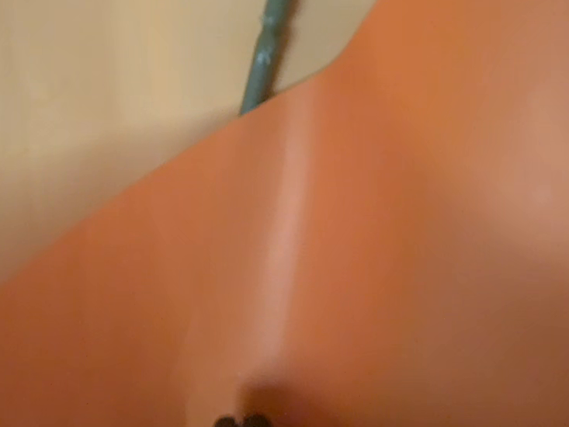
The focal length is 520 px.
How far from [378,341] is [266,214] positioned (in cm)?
2.5

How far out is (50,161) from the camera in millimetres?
99

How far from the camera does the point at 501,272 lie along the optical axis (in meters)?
0.074

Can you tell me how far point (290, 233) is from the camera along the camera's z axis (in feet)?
0.287

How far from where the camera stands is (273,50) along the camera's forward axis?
7.9 cm

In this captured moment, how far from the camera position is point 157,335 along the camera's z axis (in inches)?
4.17

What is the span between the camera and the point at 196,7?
0.081 meters

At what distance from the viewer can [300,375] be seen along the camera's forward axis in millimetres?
93

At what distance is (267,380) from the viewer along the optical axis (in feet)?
0.317

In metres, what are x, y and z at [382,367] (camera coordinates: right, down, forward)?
(0.015, 0.022, 0.085)

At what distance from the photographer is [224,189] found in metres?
0.088

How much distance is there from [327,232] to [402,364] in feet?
0.070

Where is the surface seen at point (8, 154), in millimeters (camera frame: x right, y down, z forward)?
(-55, -11, 99)

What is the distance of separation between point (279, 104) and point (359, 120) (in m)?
0.013

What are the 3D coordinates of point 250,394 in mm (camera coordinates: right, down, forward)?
(-7, 30, 99)

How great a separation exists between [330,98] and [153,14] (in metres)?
0.033
